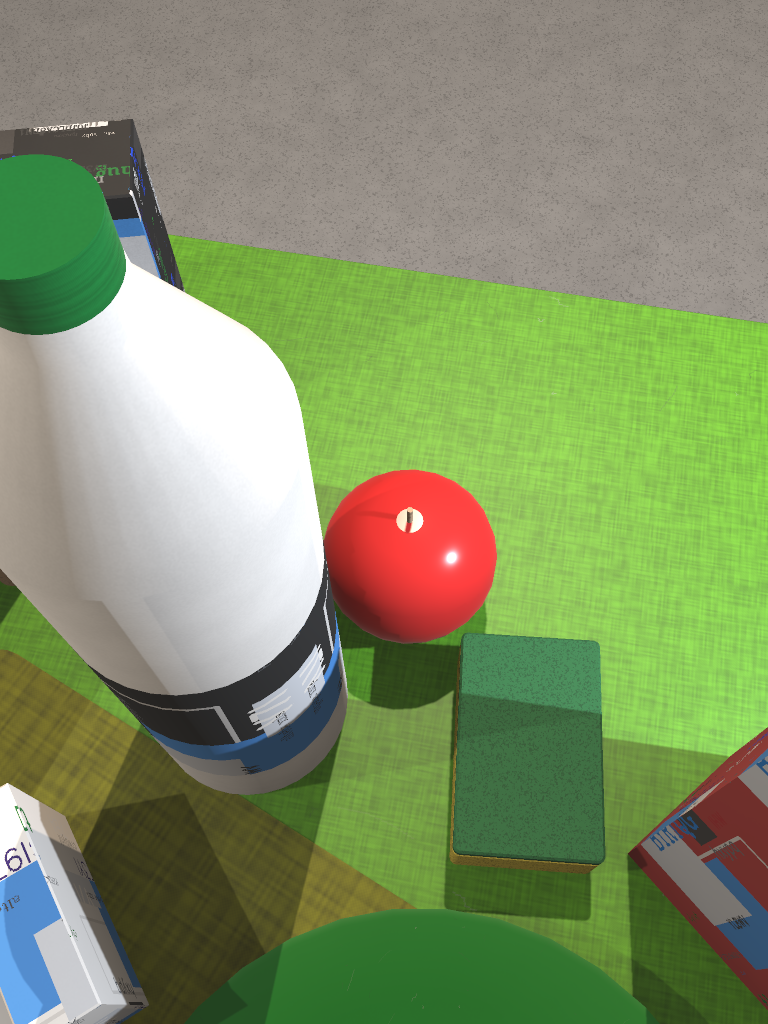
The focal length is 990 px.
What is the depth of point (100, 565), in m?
0.224
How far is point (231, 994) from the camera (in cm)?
38.3
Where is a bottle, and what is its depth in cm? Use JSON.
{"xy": [160, 494], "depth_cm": 21.8}
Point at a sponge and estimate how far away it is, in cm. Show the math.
Pixel: (528, 754)
Edges: (526, 869), (536, 637)
Apparent span = √((536 - 526)² + (869 - 637)²) = 232 px
Physical span ≈ 9.5 cm
Depth = focal length × physical span / apparent span = 990 × 9.5 / 232 = 40.5 cm
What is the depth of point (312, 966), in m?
0.390
